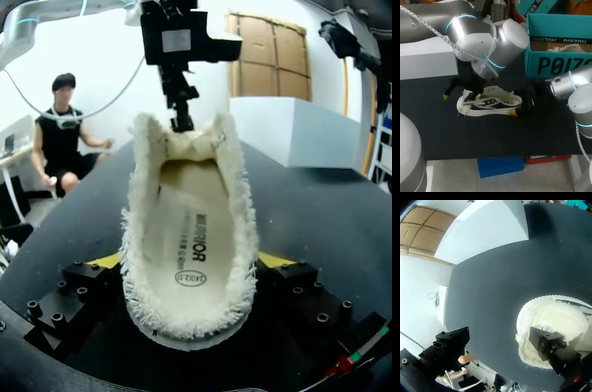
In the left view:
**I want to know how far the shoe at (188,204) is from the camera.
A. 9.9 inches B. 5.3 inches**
B

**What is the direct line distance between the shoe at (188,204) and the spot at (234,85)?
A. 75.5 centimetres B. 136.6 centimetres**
B

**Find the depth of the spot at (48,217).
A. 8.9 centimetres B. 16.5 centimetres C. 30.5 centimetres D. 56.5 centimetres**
B

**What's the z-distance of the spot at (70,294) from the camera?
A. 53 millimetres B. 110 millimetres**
A

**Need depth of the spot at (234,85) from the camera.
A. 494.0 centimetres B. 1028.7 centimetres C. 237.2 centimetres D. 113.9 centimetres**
D

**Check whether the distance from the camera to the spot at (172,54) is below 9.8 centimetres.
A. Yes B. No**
B

